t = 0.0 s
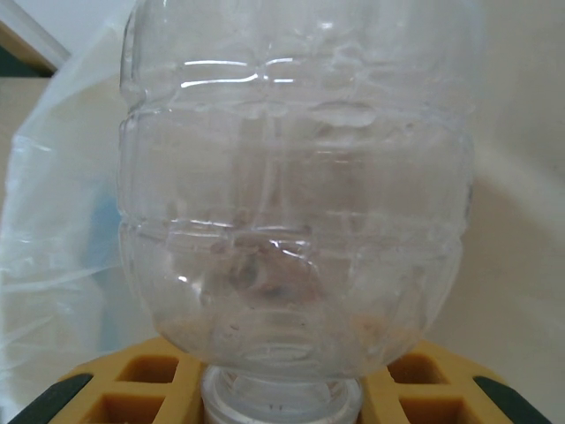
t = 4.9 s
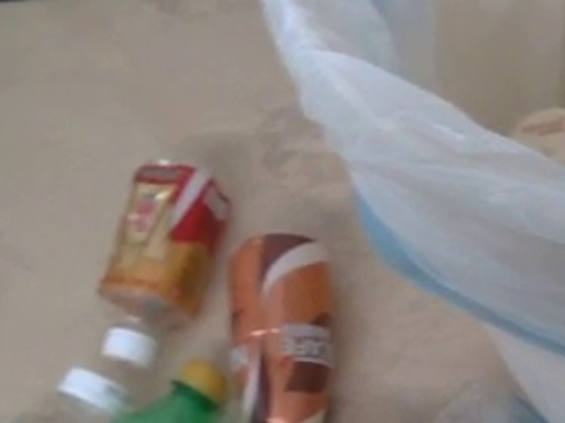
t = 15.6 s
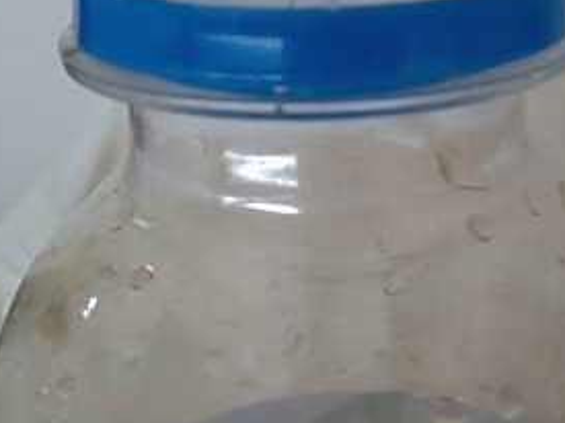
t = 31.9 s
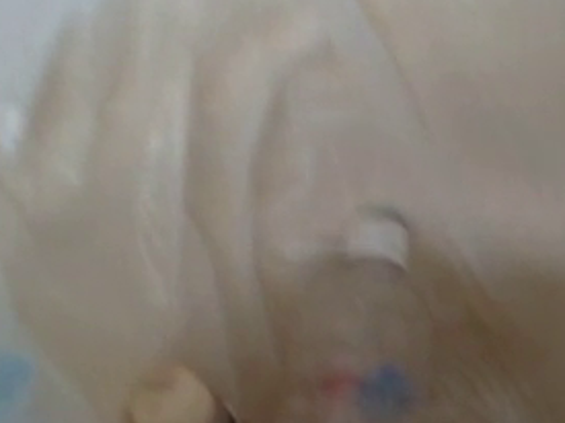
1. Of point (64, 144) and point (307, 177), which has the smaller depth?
Point (64, 144)
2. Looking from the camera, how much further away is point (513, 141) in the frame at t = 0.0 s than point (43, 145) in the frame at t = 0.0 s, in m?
Approximately 0.063 m
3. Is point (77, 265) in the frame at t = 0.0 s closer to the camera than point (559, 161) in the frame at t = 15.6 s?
Yep
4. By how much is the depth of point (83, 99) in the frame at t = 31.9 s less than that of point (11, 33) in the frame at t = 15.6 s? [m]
0.178 m
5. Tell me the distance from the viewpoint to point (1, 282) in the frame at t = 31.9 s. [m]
Approximately 0.254 m
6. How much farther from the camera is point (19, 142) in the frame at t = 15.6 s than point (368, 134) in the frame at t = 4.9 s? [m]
0.394 m
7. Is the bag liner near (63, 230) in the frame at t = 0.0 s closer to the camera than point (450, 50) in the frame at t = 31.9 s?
Yep
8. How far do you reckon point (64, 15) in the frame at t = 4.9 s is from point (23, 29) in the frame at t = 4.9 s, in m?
Approximately 0.043 m
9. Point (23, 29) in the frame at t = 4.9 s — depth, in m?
Approximately 0.779 m
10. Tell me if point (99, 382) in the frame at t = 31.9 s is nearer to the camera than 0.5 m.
Yep
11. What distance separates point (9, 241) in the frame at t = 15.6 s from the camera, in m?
Approximately 0.170 m
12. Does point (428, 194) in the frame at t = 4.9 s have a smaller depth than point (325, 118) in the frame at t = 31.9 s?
Yep
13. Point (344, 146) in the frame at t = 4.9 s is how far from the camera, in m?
Approximately 0.170 m
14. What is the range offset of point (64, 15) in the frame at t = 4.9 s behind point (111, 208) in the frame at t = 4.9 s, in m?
Approximately 0.150 m
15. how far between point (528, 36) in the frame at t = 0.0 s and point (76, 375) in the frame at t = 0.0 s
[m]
Approximately 0.211 m
